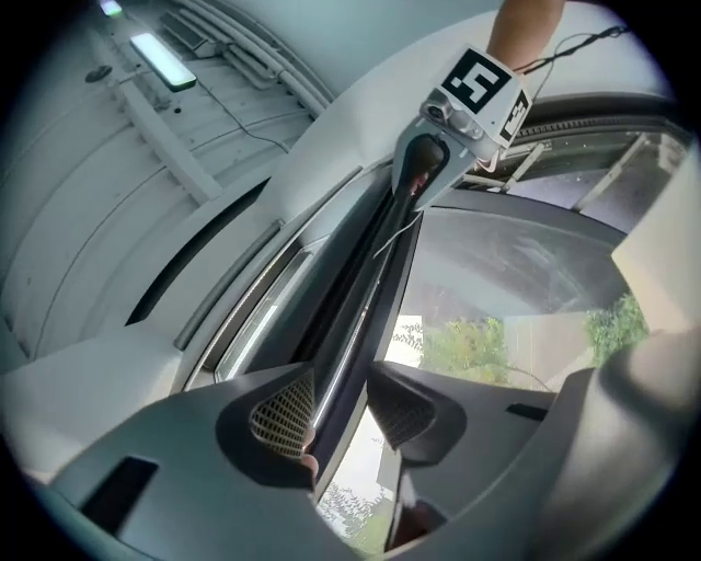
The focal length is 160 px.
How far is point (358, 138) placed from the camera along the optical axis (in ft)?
1.27

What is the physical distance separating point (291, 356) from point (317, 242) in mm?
710

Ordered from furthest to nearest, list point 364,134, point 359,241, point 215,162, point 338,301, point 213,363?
point 215,162 → point 213,363 → point 364,134 → point 359,241 → point 338,301

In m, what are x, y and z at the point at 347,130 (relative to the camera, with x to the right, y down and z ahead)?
(-0.002, -0.429, 0.378)

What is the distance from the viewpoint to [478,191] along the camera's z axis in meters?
0.30

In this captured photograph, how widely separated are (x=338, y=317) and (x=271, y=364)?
0.248 ft

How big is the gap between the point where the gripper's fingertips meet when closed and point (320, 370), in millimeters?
48

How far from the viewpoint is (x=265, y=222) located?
806 millimetres

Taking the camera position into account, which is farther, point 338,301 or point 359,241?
point 359,241

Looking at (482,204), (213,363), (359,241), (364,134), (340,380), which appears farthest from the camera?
(213,363)

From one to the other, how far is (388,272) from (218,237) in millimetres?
816

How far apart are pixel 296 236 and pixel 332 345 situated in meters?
0.20

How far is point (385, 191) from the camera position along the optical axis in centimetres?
27.9

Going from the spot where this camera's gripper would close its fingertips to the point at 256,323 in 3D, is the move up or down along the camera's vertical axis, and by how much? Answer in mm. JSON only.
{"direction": "down", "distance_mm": 139}

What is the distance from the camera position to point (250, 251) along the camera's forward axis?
719 mm

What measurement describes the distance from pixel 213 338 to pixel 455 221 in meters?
0.53

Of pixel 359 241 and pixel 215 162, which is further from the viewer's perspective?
pixel 215 162

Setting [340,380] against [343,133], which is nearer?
[340,380]

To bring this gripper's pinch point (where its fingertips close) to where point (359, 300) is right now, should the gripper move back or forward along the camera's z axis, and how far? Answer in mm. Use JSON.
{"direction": "forward", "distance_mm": 50}

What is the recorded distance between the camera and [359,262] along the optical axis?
18.8 centimetres

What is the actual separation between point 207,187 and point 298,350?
1.08 meters

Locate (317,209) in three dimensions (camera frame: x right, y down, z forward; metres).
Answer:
(-0.061, -0.140, 0.307)

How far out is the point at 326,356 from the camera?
0.444ft

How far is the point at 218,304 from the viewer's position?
0.57 metres

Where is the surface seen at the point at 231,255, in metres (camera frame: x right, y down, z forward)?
(-0.543, -0.118, 0.676)

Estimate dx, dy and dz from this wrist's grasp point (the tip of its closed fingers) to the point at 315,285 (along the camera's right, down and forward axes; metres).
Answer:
(-0.041, -0.049, 0.059)

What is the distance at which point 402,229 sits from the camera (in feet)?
0.69
